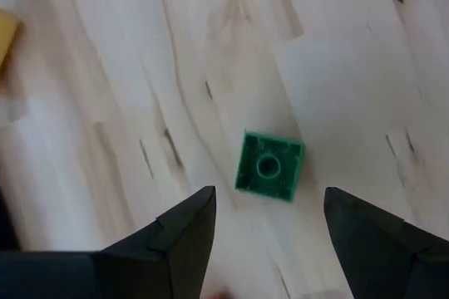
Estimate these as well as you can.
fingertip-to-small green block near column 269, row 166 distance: 4 centimetres
